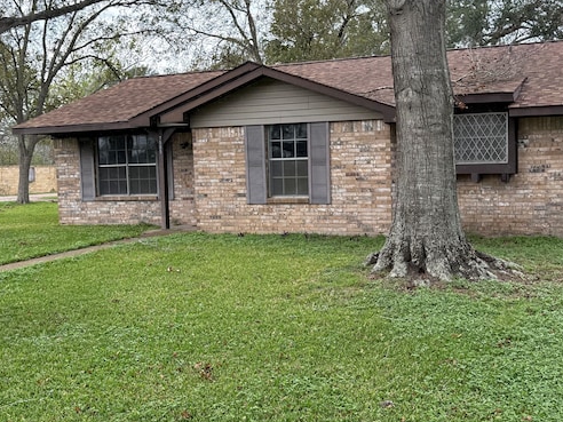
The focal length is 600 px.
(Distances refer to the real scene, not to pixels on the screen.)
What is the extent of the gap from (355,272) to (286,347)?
2.95 meters

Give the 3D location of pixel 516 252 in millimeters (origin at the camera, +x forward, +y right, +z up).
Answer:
(8835, 3511, -615)

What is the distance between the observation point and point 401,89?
732 cm

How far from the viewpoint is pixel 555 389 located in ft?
12.3

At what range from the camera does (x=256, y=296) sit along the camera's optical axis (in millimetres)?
6510

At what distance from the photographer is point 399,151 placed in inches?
291

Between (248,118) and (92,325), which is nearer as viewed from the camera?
(92,325)

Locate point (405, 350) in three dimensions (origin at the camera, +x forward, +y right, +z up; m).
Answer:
(4.58, 0.95, -1.07)

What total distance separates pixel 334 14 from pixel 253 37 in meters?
4.01

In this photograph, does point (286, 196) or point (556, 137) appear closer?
point (556, 137)

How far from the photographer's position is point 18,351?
4.90 metres

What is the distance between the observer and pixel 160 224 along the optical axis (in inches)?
556

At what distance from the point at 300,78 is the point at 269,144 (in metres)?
1.58

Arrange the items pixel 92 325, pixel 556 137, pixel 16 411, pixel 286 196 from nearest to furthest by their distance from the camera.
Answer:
1. pixel 16 411
2. pixel 92 325
3. pixel 556 137
4. pixel 286 196

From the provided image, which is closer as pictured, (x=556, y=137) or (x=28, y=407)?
(x=28, y=407)

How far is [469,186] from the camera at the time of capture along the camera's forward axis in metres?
10.7

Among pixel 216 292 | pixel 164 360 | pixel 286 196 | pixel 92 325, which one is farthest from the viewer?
pixel 286 196

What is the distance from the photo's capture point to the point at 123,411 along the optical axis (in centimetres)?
369

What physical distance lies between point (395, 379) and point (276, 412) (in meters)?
0.90

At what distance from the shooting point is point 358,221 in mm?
11216

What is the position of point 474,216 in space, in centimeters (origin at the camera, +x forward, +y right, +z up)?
(1075, 350, -10)

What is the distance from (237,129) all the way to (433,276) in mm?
6200

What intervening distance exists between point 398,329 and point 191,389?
1969mm
